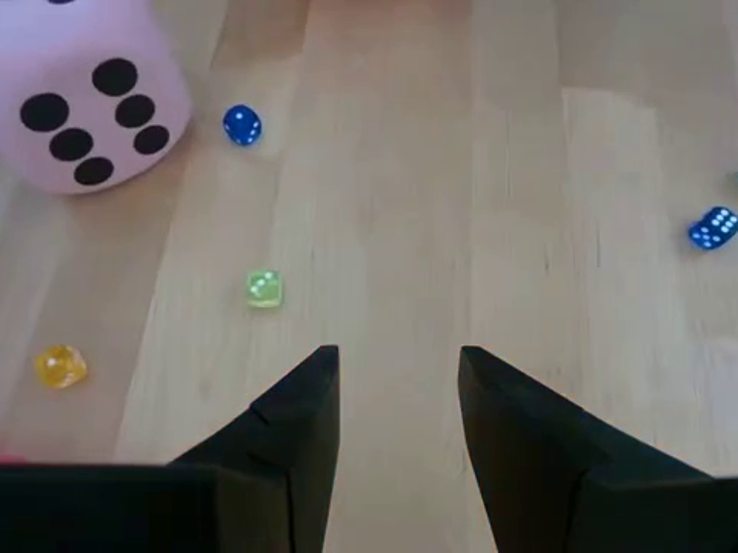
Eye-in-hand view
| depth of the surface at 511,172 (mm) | 245 |
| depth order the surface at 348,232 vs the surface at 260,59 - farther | surface at 260,59 |
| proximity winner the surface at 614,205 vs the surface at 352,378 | surface at 352,378 |
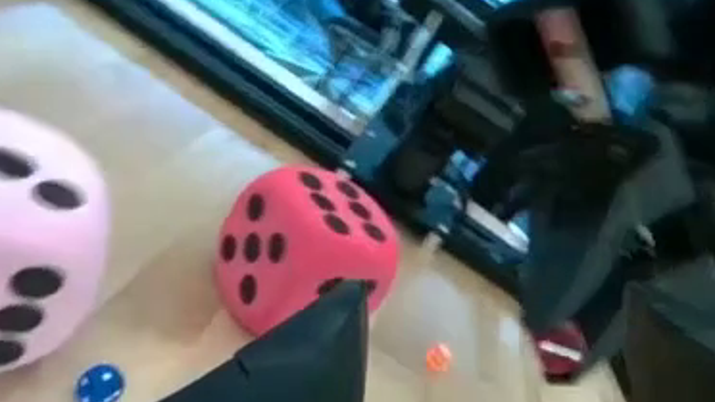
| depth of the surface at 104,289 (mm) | 338 |
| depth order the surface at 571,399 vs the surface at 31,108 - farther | surface at 571,399 |
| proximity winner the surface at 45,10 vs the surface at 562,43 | surface at 562,43 |
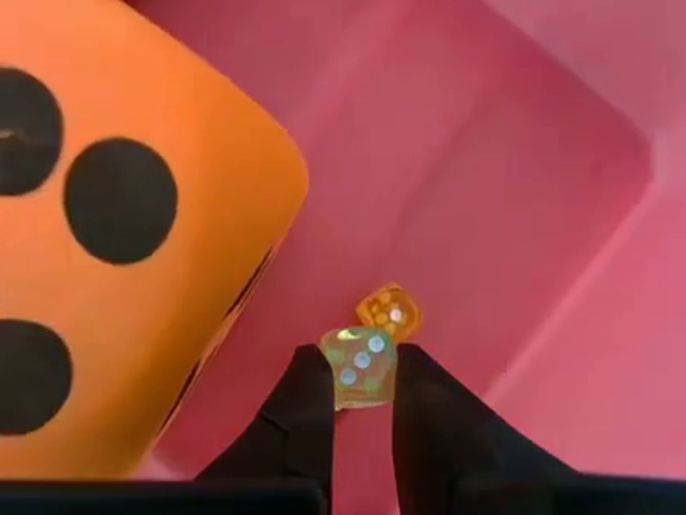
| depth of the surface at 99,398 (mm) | 77 |
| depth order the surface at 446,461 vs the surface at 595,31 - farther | surface at 595,31 |
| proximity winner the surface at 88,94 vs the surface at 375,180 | surface at 88,94 |
